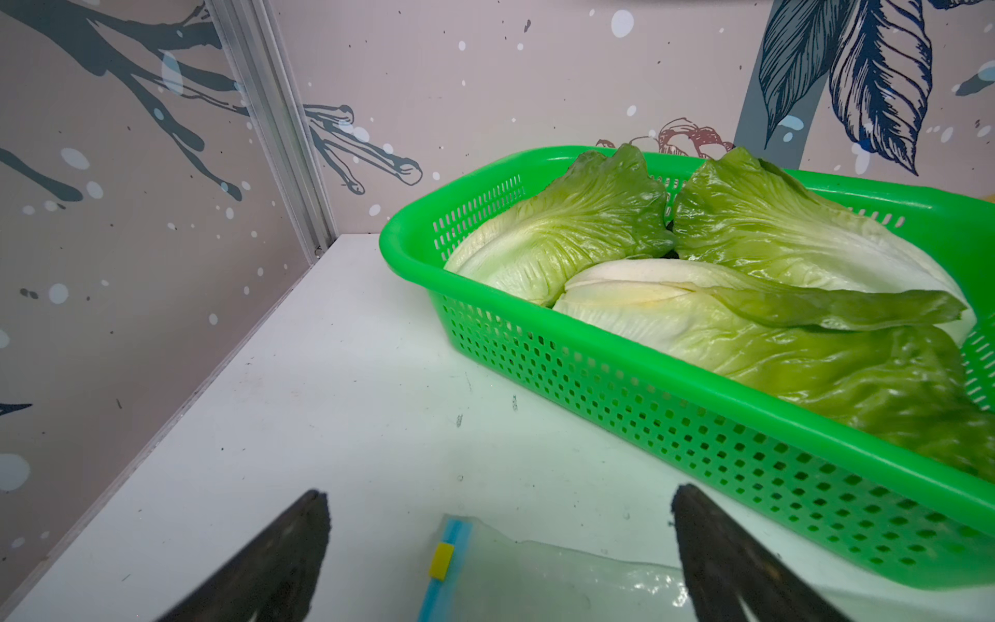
For the fingers to line up with the green basket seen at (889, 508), the hand should shift 14.4 cm to the right.
The left-right offset of the crinkly light-green chinese cabbage seen at (592, 221) with respect to the end effector is 6.7 cm to the right.
Moving straight along its axis, the tool tip reaches the level of the crinkly light-green chinese cabbage seen at (592, 221) after 17.6 cm.
In the pointing direction, the distance still to close between the jaws and the green basket is 2.0 cm.
